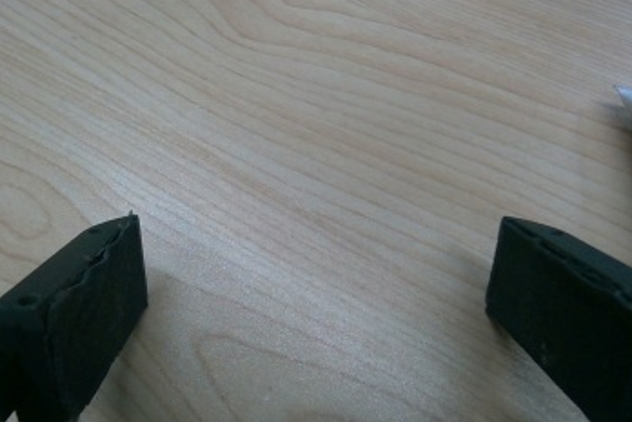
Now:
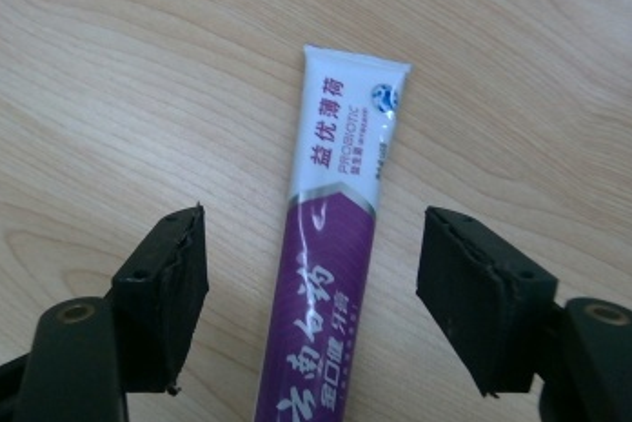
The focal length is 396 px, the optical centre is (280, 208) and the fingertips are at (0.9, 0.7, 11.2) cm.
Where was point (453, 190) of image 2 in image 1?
out of view
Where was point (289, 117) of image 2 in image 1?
[610, 180]
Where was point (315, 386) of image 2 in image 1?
out of view
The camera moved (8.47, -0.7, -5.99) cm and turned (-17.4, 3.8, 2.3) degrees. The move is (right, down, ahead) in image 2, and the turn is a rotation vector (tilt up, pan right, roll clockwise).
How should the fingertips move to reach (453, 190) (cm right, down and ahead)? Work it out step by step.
In image 1: out of view, so can't triangulate
Depth by eye ~ 17.2 cm
Right of the camera = (x - centre x) * depth / focal length = (453 - 280) * 17.2 / 396 = 7.5 cm
Down from the camera = (y - centre y) * depth / focal length = (190 - 208) * 17.2 / 396 = -0.8 cm
Offset = (right, down, depth) - fingertips = (7.5, -0.8, 17.2) - (0.9, 0.7, 11.2) = (6.6, -1.5, 6.0) cm
Between the fingers? no
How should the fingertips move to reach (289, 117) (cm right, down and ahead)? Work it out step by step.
In image 1: (610, 180)
Lens distortion: small
Corrected for the turn = (610, 180) rotated by (17.4, -3.8, -2.3) degrees = (586, 44)
Shift in x = 586 - 289 = 297 px
Pixels from centre = 586 - 280 = 306 px
Depth = (focal length * move right - pixels from centre * move ahead) / shift = (396 * 8.47 - 306 * (-5.99)) / 297 = (3354.12 - (-1832.94)) / 297 = 5187.06 / 297 = 17.5 cm
Right of the camera = (x - centre x) * depth / focal length = (289 - 280) * 17.5 / 396 = 0.4 cm
Down from the camera = (y - centre y) * depth / focal length = (117 - 208) * 17.5 / 396 = -4.0 cm
Offset = (right, down, depth) - fingertips = (0.4, -4.0, 17.5) - (0.9, 0.7, 11.2) = (-0.5, -4.7, 6.3) cm
Between the fingers? no
